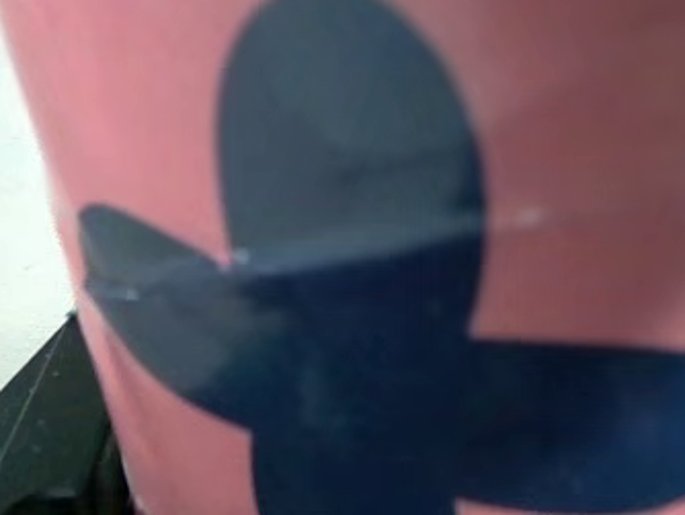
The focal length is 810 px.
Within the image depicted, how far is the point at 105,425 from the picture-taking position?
70 millimetres

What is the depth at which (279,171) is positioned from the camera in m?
0.054

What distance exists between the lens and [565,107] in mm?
50

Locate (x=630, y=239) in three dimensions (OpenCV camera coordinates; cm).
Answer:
(1.9, -0.1, 5.2)

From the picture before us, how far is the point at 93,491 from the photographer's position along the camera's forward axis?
67 millimetres

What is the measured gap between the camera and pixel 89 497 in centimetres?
6.6

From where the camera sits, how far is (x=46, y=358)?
7.8 cm

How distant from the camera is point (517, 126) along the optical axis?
0.164ft

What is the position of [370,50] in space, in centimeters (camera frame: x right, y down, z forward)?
(0.2, -1.3, 5.0)

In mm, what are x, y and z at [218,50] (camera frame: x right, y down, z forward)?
(-8, -14, 53)

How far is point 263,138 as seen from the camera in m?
0.054

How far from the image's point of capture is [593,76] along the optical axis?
49 mm
